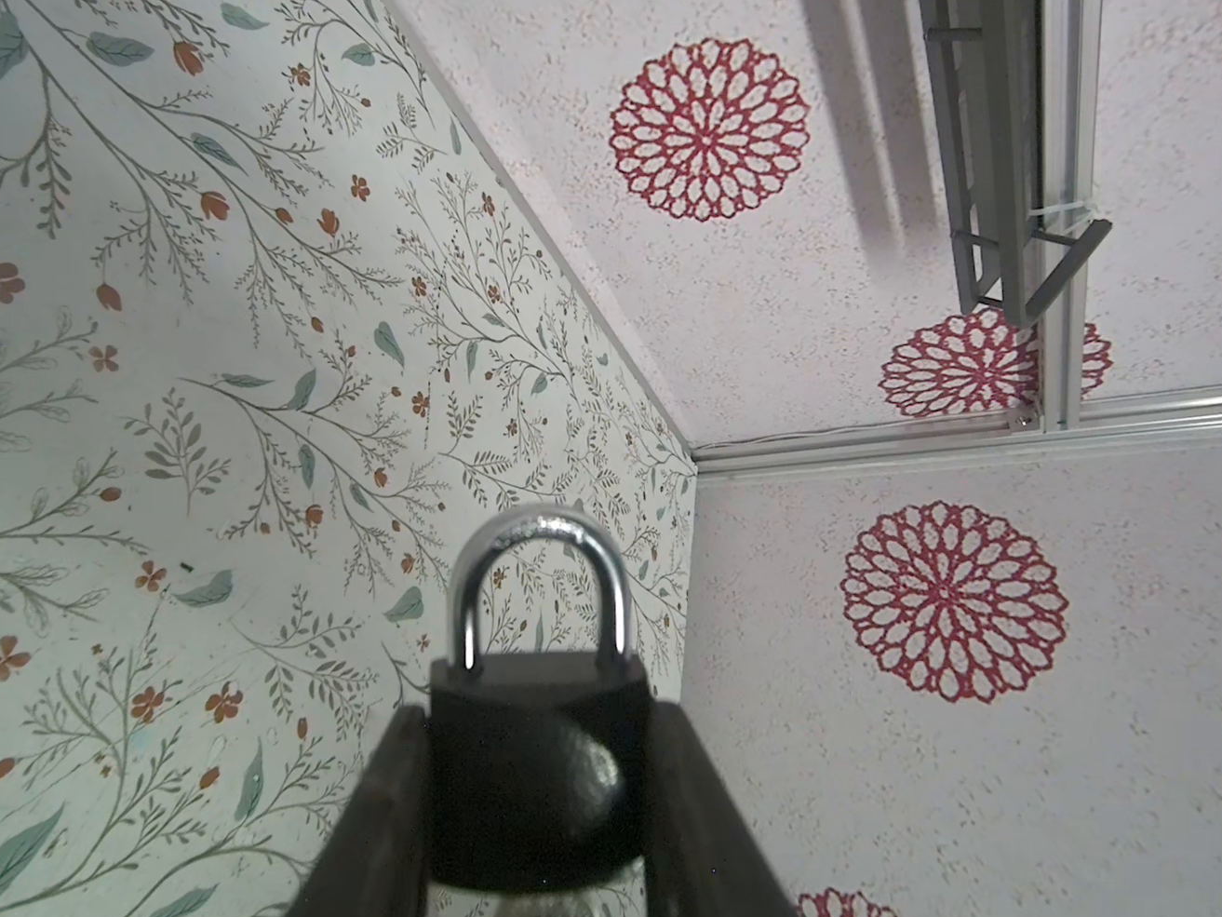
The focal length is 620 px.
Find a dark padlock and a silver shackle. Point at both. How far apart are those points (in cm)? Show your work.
Dark padlock: at (536, 721), depth ≈ 8.4 cm
Silver shackle: at (524, 523), depth ≈ 9.2 cm
Difference in the image plane ≈ 2.4 cm
Depth difference = 9.2 - 8.4 = 0.8 cm
Straight-line distance = √(difference in the image plane² + depth difference²) = √(2.4² + 0.8²) = 2.5 cm
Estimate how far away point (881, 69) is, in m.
0.481
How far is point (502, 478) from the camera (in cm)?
50.2
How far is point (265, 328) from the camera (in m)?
0.346
